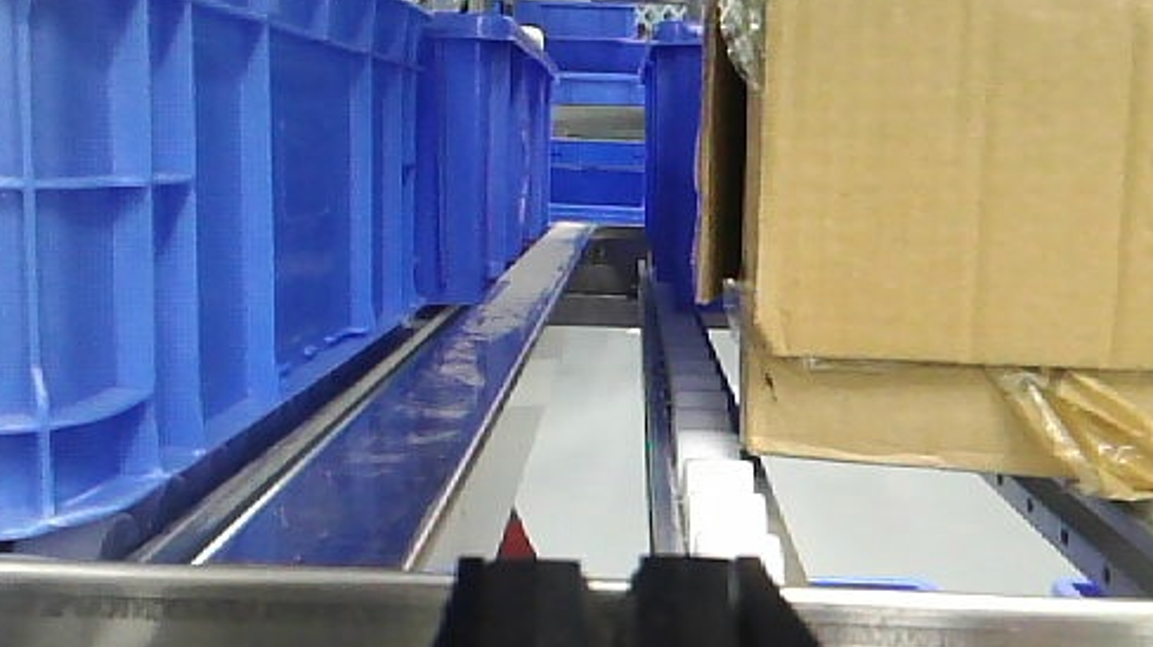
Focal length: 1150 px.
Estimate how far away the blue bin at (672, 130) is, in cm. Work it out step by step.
Actual size ≈ 16.4 cm
Opposite edges: (672, 22), (672, 291)
Size in the image = 291 - 22 = 269 px
Depth = focal length × actual size / size in the image = 1150 × 16.4 / 269 = 70.1 cm
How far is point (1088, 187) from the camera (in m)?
0.352
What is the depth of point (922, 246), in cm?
36.0
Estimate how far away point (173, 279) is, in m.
0.316
